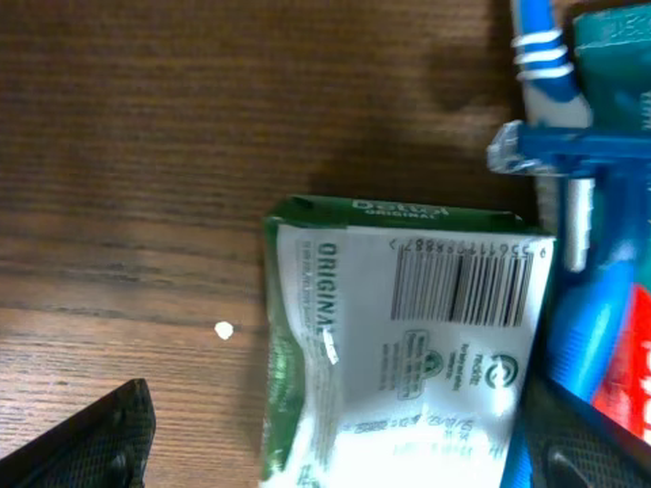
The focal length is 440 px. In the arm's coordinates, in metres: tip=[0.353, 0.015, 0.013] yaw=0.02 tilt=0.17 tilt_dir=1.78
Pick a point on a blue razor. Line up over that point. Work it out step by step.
Blue razor: at (629, 160)
Spot straight below the gripper: (324, 403)
Error right in the picture: about 0.055 m
Error up in the picture: about 0.052 m
Picture right, in the arm's axes = (cos(yaw), sin(yaw)) = (cos(0.02), sin(0.02)) = (1.000, 0.020)
Picture up, in the arm's axes = (-sin(yaw), cos(yaw)) = (-0.020, 1.000)
Move = error right * picture right + error up * picture up = 0.055 * (1.000, 0.020) + 0.052 * (-0.020, 1.000) = (0.054, 0.053) m
Goal = tip + move = (0.353, 0.015) + (0.054, 0.053) = (0.407, 0.068) m
Length of the move = sqrt(0.054^2 + 0.053^2) = 0.076 m
Lined up before the move (within 0.02 m)? 0.076 >= 0.02, so no
